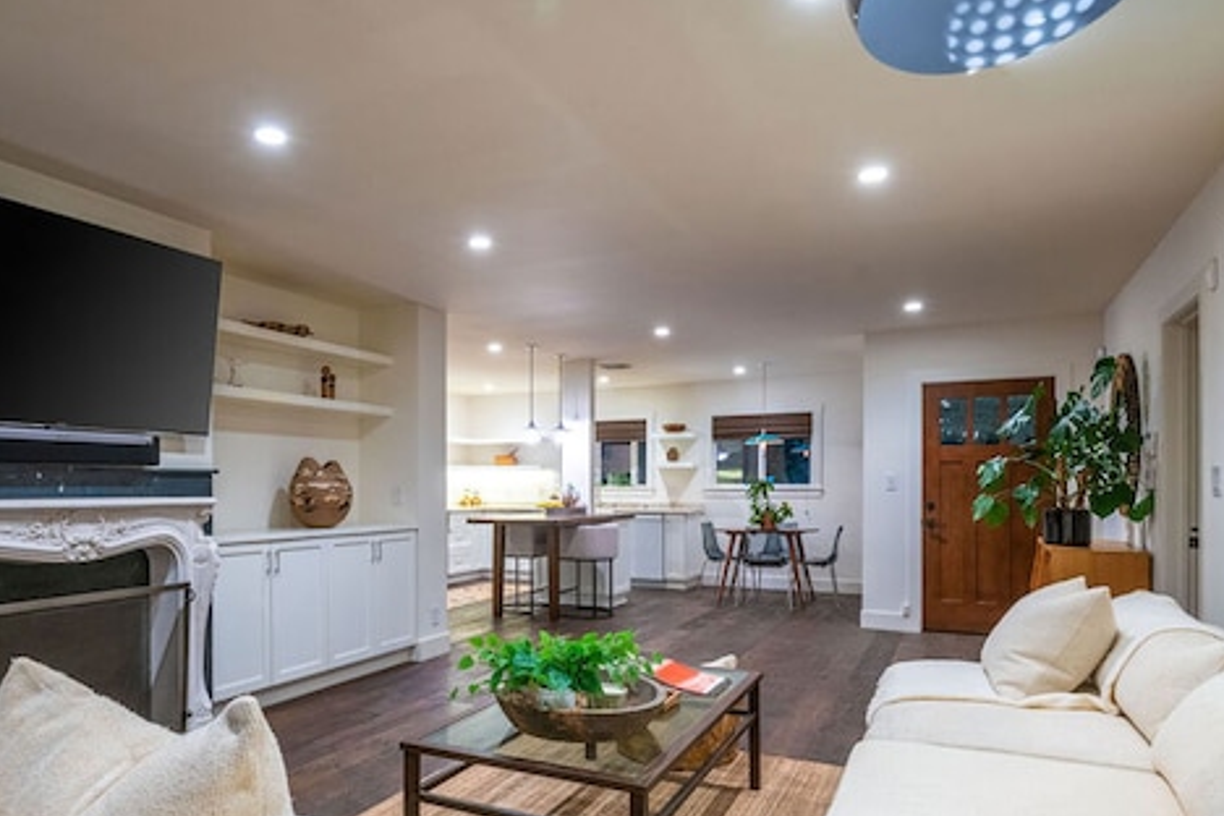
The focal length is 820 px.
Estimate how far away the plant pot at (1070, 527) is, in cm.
433.6
